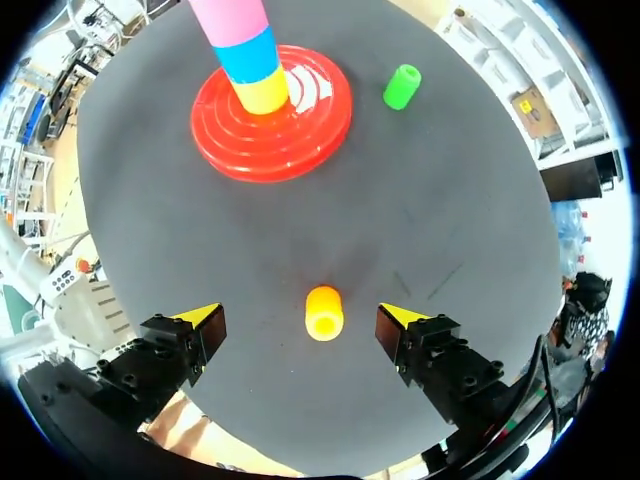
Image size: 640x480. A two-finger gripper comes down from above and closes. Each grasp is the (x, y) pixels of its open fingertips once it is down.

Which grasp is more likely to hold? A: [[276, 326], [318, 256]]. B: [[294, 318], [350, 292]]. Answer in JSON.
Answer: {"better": "B", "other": "slips"}

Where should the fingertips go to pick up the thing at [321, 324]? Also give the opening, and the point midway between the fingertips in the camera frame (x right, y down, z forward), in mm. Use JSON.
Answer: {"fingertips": [[294, 311], [352, 305]], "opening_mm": 49, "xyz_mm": [13, 63, 170]}

